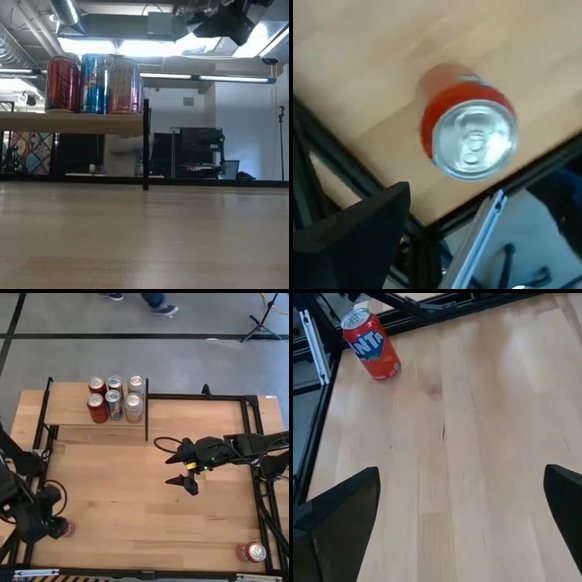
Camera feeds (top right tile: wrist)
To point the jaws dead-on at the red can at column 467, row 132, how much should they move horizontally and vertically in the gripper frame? Left by 15 mm, then up by 10 mm
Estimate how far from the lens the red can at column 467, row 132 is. 157 mm
